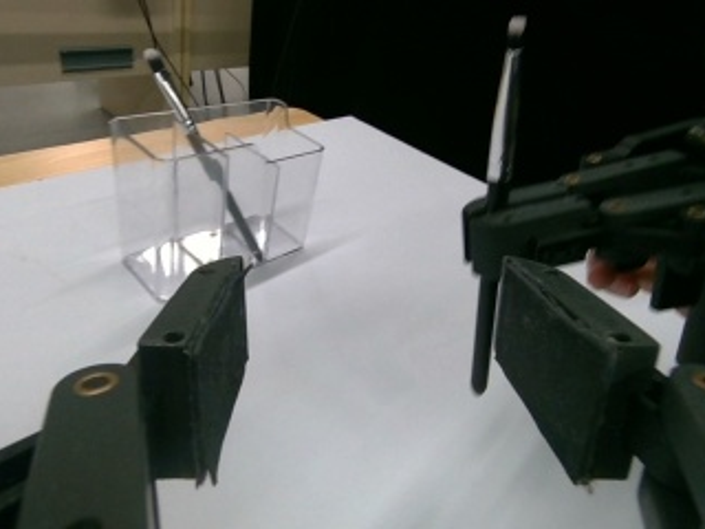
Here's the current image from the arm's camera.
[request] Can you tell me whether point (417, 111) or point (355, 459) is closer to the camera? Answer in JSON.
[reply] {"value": "point (355, 459)"}
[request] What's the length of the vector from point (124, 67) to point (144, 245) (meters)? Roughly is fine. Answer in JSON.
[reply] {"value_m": 1.37}
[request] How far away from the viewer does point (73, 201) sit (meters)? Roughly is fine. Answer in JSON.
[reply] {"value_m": 0.36}
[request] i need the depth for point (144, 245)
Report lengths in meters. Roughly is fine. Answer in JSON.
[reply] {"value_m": 0.29}
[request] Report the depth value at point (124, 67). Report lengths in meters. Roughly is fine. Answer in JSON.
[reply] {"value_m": 1.40}
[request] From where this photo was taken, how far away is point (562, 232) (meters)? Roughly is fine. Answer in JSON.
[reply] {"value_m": 0.17}
